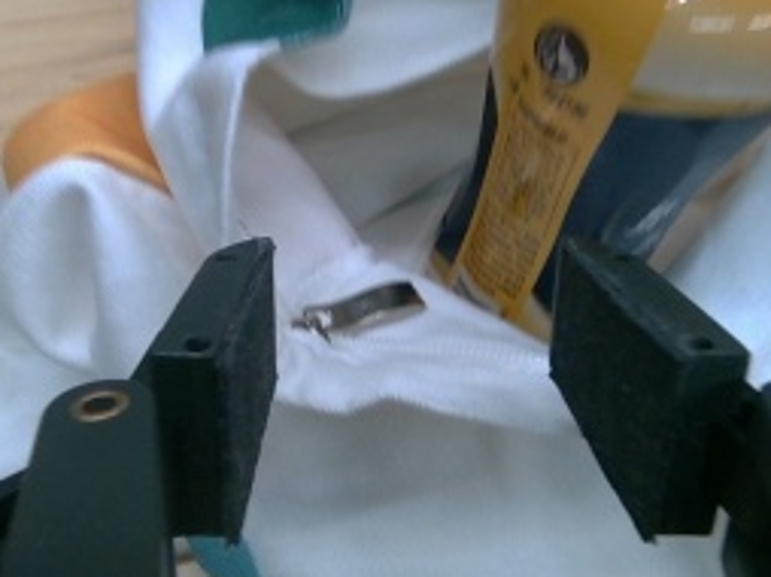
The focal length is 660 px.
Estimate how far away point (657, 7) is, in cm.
10.1
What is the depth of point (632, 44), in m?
0.10
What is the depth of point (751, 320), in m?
0.16
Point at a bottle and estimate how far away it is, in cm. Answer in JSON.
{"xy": [675, 4], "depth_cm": 10.0}
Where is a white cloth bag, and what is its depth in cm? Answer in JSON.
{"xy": [438, 508], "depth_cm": 16.5}
